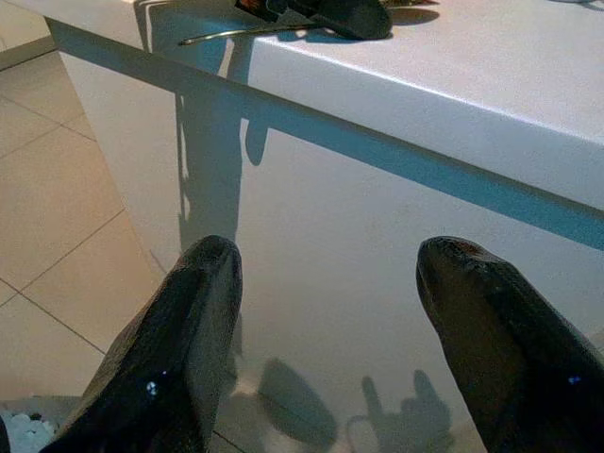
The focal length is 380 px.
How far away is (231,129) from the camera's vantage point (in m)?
0.330

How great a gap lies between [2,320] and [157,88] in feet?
2.865

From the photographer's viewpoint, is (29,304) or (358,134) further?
(29,304)

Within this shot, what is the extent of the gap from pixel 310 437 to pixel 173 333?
84.4cm

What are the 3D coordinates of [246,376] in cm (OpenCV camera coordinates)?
(-12.1, 33.1, 82.7)

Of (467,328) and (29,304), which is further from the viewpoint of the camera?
(29,304)

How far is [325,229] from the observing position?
349mm

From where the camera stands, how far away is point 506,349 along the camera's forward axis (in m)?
0.065

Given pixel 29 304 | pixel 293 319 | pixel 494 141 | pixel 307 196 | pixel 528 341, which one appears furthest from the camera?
pixel 29 304

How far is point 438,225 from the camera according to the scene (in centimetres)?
27.6

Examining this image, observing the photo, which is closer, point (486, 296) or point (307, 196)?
point (486, 296)

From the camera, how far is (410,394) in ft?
1.546

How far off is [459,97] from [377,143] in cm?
6.7

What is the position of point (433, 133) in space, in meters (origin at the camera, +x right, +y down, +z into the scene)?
(0.075, -0.052, 0.219)

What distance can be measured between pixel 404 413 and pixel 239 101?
1.489 ft

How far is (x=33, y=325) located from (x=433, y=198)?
3.270 feet

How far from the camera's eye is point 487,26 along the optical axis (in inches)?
10.67

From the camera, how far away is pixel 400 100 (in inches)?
8.56

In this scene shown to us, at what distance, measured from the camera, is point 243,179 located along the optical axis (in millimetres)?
369

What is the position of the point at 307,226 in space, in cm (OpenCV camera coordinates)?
(0.4, 0.3, 36.1)

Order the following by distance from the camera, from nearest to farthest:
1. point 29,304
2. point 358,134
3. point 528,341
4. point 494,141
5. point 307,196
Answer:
1. point 528,341
2. point 494,141
3. point 358,134
4. point 307,196
5. point 29,304

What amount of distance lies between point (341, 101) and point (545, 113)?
0.110 meters

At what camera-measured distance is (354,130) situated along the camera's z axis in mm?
261
